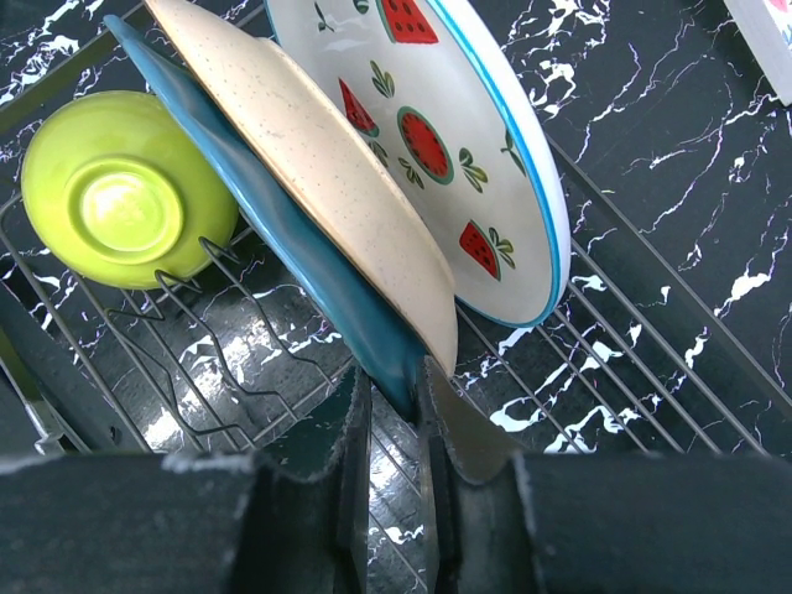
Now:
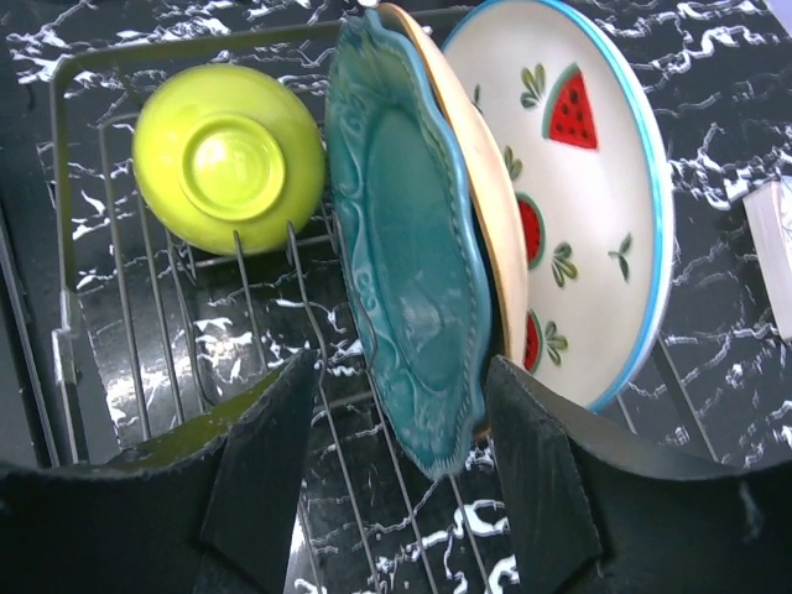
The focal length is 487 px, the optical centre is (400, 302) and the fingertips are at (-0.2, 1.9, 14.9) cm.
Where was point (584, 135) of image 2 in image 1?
[421, 29]
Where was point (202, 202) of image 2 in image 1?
[113, 256]
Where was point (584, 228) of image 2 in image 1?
[470, 128]
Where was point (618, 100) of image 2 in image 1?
out of view
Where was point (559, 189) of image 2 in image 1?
[432, 93]
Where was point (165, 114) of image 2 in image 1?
[40, 181]
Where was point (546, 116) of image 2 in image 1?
[383, 18]
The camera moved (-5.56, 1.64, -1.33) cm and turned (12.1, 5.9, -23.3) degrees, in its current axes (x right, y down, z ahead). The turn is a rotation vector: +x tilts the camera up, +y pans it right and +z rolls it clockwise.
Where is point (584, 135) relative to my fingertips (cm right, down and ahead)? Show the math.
In image 1: (421, 29)
Lens distortion: small
With the camera's turn undone = (421, 29) rotated by (-12.1, -5.9, 23.3) degrees = (449, 168)
Disparity in x = 449 - 584 = -135 px
Pixels from centre = 449 - 400 = 49 px
Depth = (focal length * move right - pixels from centre * move ahead) / disparity = (487 * (-5.56) - 49 * (-1.33)) / (-135) = (-2707.72 - (-65.17)) / (-135) = -2642.55 / (-135) = 19.6 cm
Right of the camera = (x - centre x) * depth / focal length = (584 - 400) * 19.6 / 487 = 7.4 cm
Down from the camera = (y - centre y) * depth / focal length = (135 - 302) * 19.6 / 487 = -6.7 cm
Offset = (right, down, depth) - fingertips = (7.4, -6.7, 19.6) - (-0.2, 1.9, 14.9) = (7.6, -8.6, 4.7) cm
Is that point where the fingertips would close? no
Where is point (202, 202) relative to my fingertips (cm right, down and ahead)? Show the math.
In image 1: (113, 256)
Lens distortion: small
With the camera's turn undone = (113, 256) rotated by (-12.1, -5.9, 23.3) degrees = (74, 232)
Disparity in x = 74 - 202 = -128 px
Pixels from centre = 74 - 400 = -326 px
Depth = (focal length * move right - pixels from centre * move ahead) / disparity = (487 * (-5.56) - (-326) * (-1.33)) / (-128) = (-2707.72 - 433.58) / (-128) = -3141.3 / (-128) = 24.5 cm
Right of the camera: about -10.1 cm
Down from the camera: about -5.1 cm
Offset = (right, down, depth) - fingertips = (-10.1, -5.1, 24.5) - (-0.2, 1.9, 14.9) = (-9.9, -7.0, 9.6) cm
Is that point where the fingertips would close? no
